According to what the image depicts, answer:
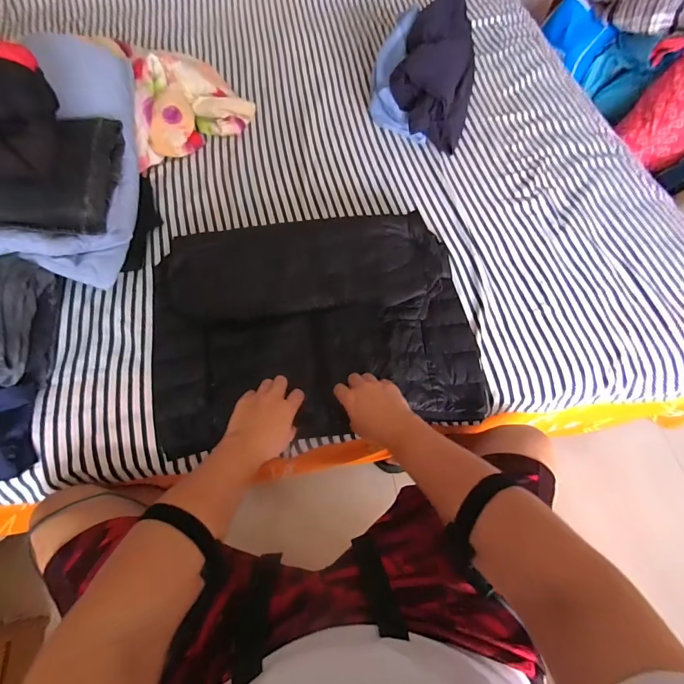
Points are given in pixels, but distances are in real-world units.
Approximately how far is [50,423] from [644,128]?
2060mm

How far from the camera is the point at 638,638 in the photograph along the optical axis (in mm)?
293

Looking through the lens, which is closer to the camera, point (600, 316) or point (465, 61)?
point (600, 316)

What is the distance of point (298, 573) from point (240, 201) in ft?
2.414

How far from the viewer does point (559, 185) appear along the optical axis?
924 mm

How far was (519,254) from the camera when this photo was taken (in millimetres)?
826

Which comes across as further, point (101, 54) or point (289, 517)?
point (289, 517)

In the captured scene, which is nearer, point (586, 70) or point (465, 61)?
point (465, 61)

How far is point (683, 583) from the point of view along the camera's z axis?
1.103 meters

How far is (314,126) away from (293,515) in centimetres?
103.0

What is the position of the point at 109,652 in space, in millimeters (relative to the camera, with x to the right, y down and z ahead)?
(-160, 213, 251)

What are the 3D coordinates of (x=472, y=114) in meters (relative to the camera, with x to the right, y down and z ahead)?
(0.324, -0.578, 1.015)

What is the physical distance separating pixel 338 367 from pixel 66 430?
45.0cm

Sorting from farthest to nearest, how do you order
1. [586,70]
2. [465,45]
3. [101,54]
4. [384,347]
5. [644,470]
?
[586,70], [644,470], [465,45], [101,54], [384,347]

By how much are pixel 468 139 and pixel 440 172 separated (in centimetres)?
14.2

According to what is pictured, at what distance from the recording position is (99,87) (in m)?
0.759

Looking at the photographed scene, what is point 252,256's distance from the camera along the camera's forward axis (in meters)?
0.708

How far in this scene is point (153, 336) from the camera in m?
0.681

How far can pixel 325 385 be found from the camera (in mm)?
641

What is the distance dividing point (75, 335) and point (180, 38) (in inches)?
39.63

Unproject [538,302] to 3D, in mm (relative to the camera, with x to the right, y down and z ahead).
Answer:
(371, -74, 775)

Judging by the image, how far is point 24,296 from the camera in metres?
0.586

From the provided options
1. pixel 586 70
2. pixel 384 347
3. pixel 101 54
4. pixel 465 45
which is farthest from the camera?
pixel 586 70
